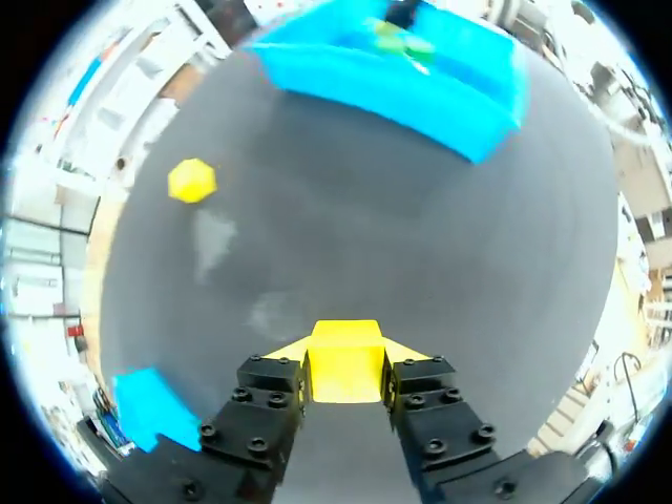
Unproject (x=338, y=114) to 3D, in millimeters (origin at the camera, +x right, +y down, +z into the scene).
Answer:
(-7, -135, 181)

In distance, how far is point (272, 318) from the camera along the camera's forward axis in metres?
0.172

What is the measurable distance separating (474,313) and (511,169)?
14.0 centimetres

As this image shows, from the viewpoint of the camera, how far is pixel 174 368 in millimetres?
183

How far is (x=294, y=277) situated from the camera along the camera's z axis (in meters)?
0.172

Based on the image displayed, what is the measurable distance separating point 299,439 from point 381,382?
0.495 feet

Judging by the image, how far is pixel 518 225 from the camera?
0.151 metres

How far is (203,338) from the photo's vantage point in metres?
0.180

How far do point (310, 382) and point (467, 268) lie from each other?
0.455ft

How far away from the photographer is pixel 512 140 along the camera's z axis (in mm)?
157

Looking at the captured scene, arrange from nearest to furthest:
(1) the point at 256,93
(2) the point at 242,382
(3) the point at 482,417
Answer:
1. (2) the point at 242,382
2. (3) the point at 482,417
3. (1) the point at 256,93

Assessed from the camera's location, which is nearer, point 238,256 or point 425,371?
point 425,371

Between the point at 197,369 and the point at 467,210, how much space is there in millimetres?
308

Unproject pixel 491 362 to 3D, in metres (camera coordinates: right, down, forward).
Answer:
(0.126, 0.092, 0.145)

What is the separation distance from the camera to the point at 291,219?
0.580ft

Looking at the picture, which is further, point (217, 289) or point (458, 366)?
point (217, 289)

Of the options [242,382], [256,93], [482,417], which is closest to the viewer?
[242,382]

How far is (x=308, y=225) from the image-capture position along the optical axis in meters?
0.174

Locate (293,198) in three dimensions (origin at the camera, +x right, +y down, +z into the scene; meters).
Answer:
(-0.044, -0.048, 0.178)

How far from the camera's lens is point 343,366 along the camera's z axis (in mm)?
94

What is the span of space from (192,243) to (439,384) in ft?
0.782

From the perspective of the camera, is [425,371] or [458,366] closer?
[425,371]

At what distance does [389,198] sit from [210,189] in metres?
0.177
